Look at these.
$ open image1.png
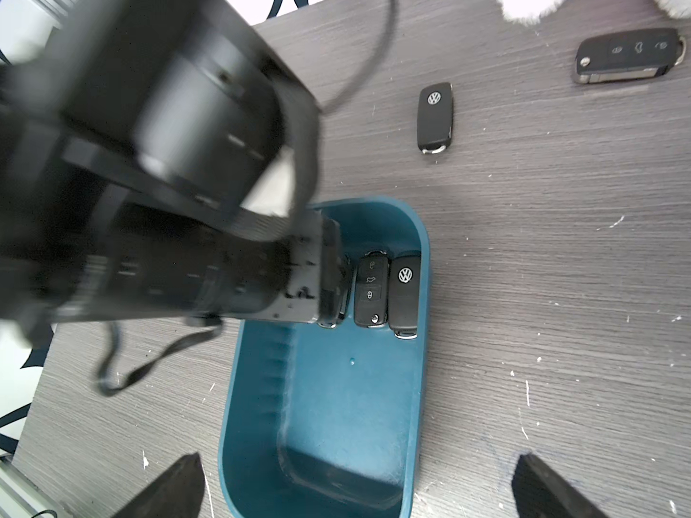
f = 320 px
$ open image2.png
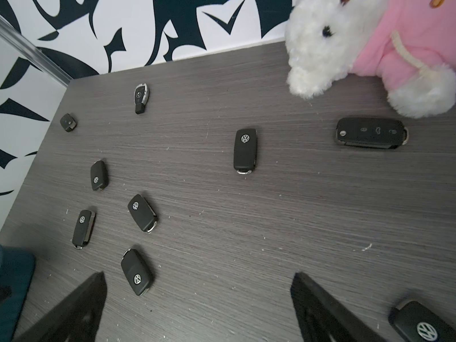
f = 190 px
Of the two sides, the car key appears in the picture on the right.
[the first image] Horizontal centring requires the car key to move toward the left.
